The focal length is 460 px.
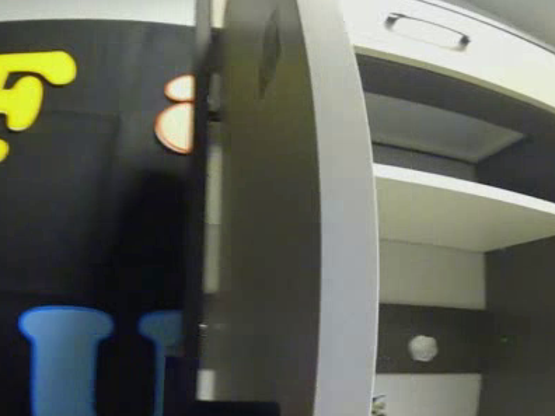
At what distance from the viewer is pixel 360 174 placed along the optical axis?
0.116 m

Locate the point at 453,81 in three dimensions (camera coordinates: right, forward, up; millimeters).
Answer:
(198, 457, 168)

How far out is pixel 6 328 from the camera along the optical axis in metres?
0.561

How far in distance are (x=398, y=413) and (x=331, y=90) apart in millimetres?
592

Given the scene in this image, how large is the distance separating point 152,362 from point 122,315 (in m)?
0.092

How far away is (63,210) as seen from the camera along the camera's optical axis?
653 millimetres

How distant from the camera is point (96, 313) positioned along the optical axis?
60.9cm

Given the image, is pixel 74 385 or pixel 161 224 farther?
pixel 161 224

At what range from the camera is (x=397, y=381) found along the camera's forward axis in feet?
1.901

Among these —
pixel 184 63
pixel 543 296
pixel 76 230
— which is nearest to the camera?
pixel 543 296

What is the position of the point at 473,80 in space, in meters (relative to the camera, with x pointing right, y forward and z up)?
(0.217, 0.444, 0.170)

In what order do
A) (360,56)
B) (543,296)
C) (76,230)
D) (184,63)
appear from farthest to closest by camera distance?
1. (184,63)
2. (76,230)
3. (543,296)
4. (360,56)

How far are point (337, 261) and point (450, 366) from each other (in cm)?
60.5

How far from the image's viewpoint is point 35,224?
2.072 ft

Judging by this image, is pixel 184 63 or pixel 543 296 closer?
pixel 543 296

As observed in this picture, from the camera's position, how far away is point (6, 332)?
1.835ft

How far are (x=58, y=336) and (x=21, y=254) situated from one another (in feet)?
0.529

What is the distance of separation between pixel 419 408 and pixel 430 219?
1.044 ft

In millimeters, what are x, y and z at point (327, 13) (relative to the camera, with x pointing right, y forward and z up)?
(20, 131, 71)

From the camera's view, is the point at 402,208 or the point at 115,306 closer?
the point at 402,208

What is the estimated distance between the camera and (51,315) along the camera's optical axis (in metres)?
0.589

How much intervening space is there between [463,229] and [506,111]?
0.592ft

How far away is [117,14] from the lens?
0.861 m
